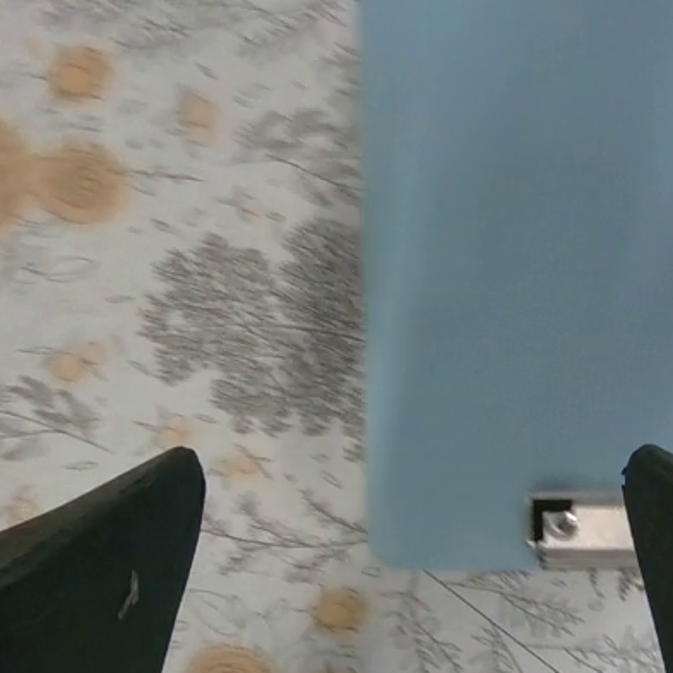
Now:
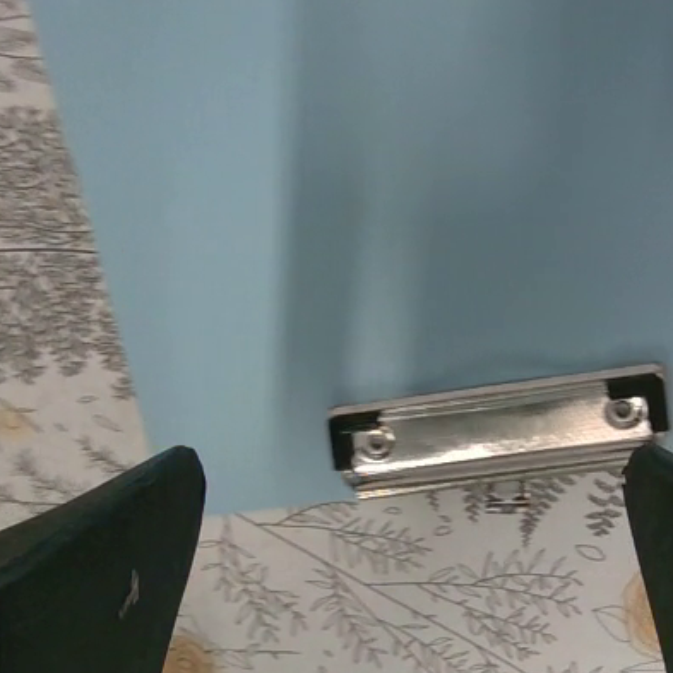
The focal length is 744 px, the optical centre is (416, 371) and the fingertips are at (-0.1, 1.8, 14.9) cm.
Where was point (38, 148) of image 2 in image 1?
[337, 253]
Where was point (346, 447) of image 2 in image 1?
[538, 526]
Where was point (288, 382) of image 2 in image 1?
[498, 461]
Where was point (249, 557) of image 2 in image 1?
[427, 610]
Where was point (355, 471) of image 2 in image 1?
[540, 546]
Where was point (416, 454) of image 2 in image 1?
[591, 538]
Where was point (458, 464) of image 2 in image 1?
[621, 551]
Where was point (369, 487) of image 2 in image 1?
[548, 561]
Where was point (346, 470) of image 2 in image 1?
[534, 544]
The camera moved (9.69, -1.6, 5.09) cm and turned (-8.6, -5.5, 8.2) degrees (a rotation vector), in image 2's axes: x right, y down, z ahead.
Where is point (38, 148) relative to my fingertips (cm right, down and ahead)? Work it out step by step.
In image 1: (337, 253)
Lens distortion: small
Corrected for the turn = (337, 253) rotated by (8.6, 5.5, -8.2) degrees = (383, 144)
Shift in x = 383 - 38 = 345 px
Pixels from centre = 383 - 416 = -33 px
Depth = (focal length * move right - pixels from centre * move ahead) / shift = (744 * 9.69 - (-33) * 5.09) / 345 = (7209.36 - (-167.97)) / 345 = 7377.33 / 345 = 21.4 cm
Right of the camera ~ -11.0 cm
Down from the camera ~ -6.5 cm
Offset = (right, down, depth) - fingertips = (-11.0, -6.5, 21.4) - (-0.1, 1.8, 14.9) = (-10.9, -8.3, 6.5) cm
Between the fingers? no
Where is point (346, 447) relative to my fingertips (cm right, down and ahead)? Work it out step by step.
In image 1: (538, 526)
Lens distortion: small
Corrected for the turn = (538, 526) rotated by (8.6, 5.5, -8.2) degrees = (623, 391)
Shift in x = 623 - 346 = 277 px
Pixels from centre = 623 - 416 = 207 px
Depth = (focal length * move right - pixels from centre * move ahead) / shift = (744 * 9.69 - 207 * 5.09) / 277 = (7209.36 - 1053.63) / 277 = 6155.73 / 277 = 22.2 cm
Right of the camera = (x - centre x) * depth / focal length = (346 - 416) * 22.2 / 744 = -2.1 cm
Down from the camera = (y - centre y) * depth / focal length = (447 - 371) * 22.2 / 744 = 2.3 cm
Offset = (right, down, depth) - fingertips = (-2.1, 2.3, 22.2) - (-0.1, 1.8, 14.9) = (-2.0, 0.5, 7.3) cm
Between the fingers? no
